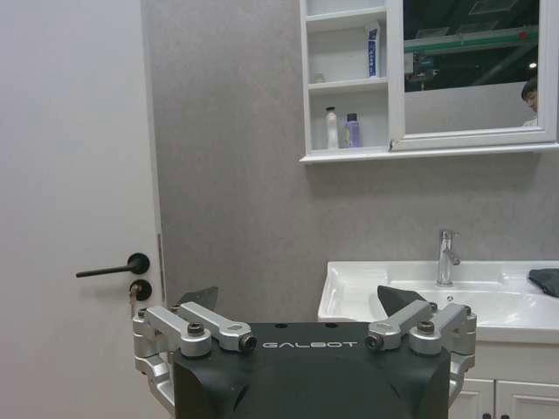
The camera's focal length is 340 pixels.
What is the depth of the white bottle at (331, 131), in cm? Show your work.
Actual size: about 13.7 cm
Edge pixels: (330, 106), (333, 148)
Apparent size = sqrt((333 - 330)^2 + (148 - 106)^2) = 42 px
Depth = focal length * actual size / apparent size = 340 * 13.7 / 42 = 110.9 cm
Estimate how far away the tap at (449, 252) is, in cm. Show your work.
Actual size: about 18.2 cm
Edge pixels: (448, 285), (451, 230)
Apparent size = sqrt((451 - 448)^2 + (285 - 230)^2) = 55 px
Depth = focal length * actual size / apparent size = 340 * 18.2 / 55 = 112.5 cm
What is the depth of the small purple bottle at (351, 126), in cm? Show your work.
Actual size: about 10.9 cm
Edge pixels: (350, 113), (353, 146)
Apparent size = sqrt((353 - 350)^2 + (146 - 113)^2) = 33 px
Depth = focal length * actual size / apparent size = 340 * 10.9 / 33 = 112.3 cm
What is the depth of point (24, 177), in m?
0.756
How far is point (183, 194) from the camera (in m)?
1.308
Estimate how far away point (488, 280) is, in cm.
112.6
